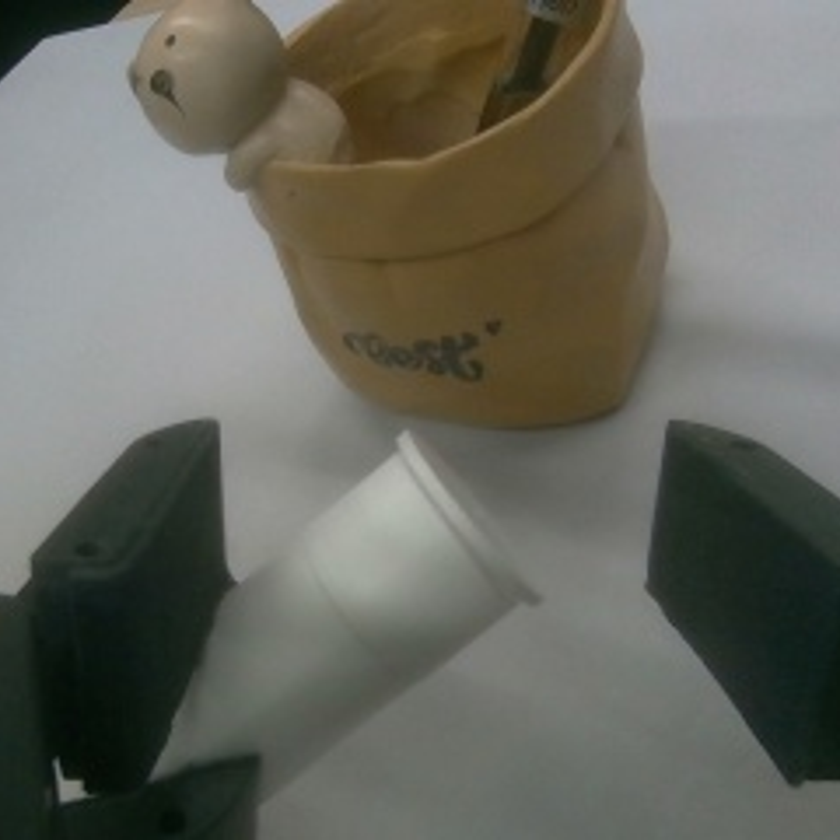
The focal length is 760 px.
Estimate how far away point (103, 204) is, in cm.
34.3
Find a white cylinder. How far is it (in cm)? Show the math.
Location: (344, 621)
Edges: (264, 568), (370, 712)
Apparent size = √((370 − 264)² + (712 − 568)²) = 179 px
Physical size ≈ 1.9 cm
Depth = focal length × physical size / apparent size = 760 × 1.9 / 179 = 8.1 cm
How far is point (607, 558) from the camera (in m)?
0.15
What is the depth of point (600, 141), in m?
0.12
